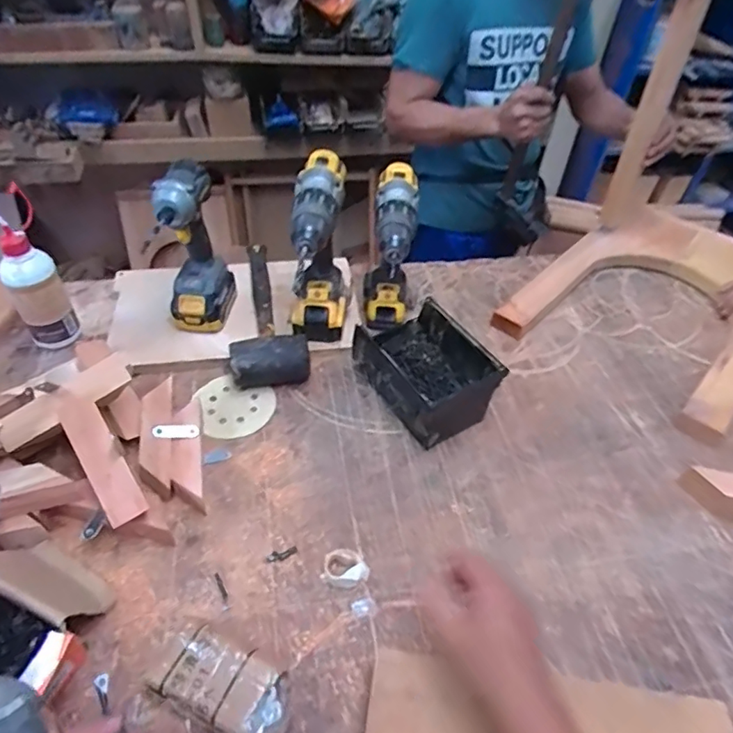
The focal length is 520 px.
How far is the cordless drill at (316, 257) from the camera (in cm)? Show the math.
Edges: (320, 148), (320, 342)
True span ≈ 28.3 cm
Apparent span = 342 - 148 = 194 px
Depth = focal length × true span / apparent span = 520 × 28.3 / 194 = 75.9 cm
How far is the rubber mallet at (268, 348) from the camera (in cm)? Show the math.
Edges: (262, 245), (262, 387)
True span ≈ 23.8 cm
Apparent span = 387 - 245 = 142 px
Depth = focal length × true span / apparent span = 520 × 23.8 / 142 = 87.2 cm
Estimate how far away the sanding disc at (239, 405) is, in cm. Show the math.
Edges: (192, 397), (276, 397)
True span ≈ 12.3 cm
Apparent span = 276 - 192 = 84 px
Depth = focal length × true span / apparent span = 520 × 12.3 / 84 = 76.1 cm
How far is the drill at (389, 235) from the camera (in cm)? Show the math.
Edges: (400, 161), (381, 329)
True span ≈ 26.5 cm
Apparent span = √((400 - 381)² + (329 - 161)²) = 169 px
Depth = focal length × true span / apparent span = 520 × 26.5 / 169 = 81.5 cm
